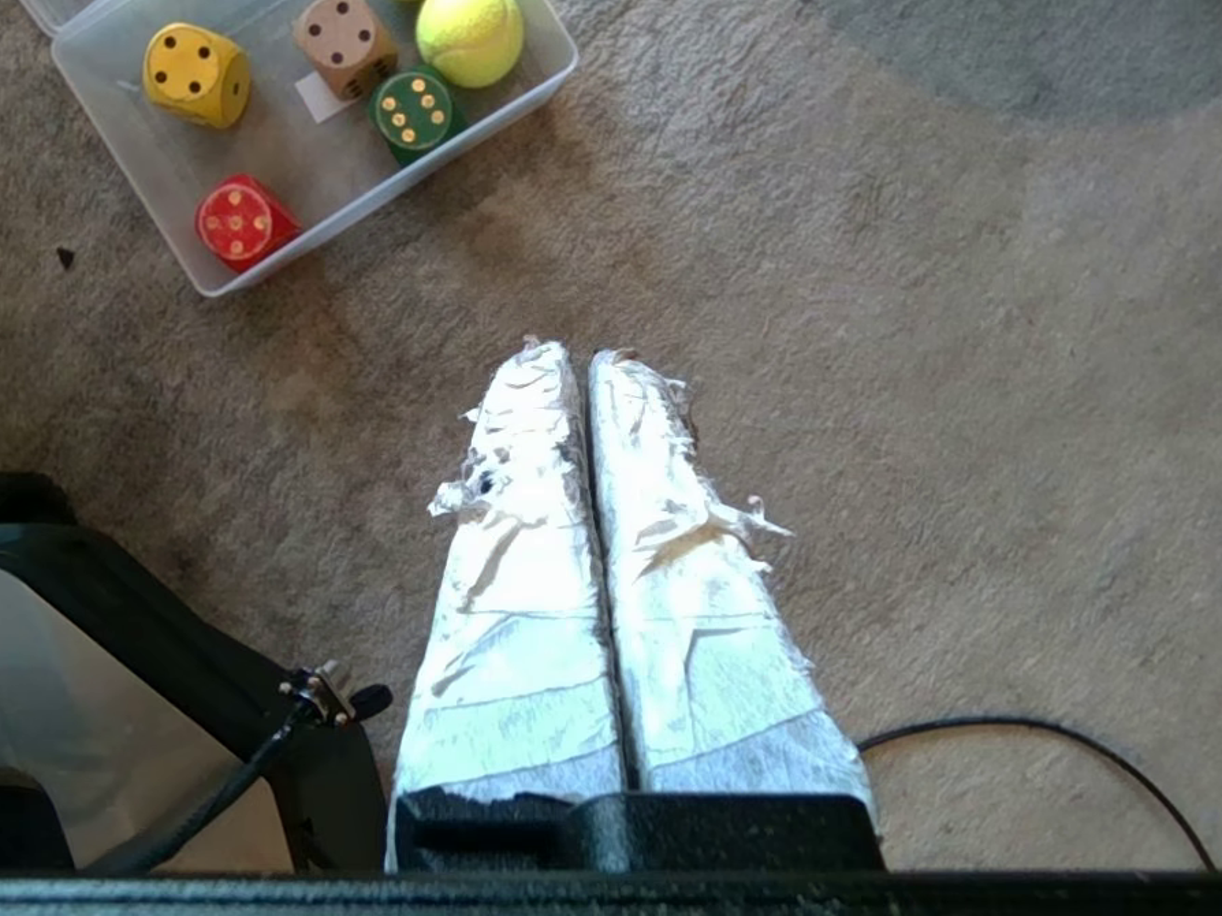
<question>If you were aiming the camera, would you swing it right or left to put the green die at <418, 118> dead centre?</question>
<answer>left</answer>
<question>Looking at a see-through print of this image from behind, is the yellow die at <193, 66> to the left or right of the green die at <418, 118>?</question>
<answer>right</answer>
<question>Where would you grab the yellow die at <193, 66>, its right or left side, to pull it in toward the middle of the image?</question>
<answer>right</answer>
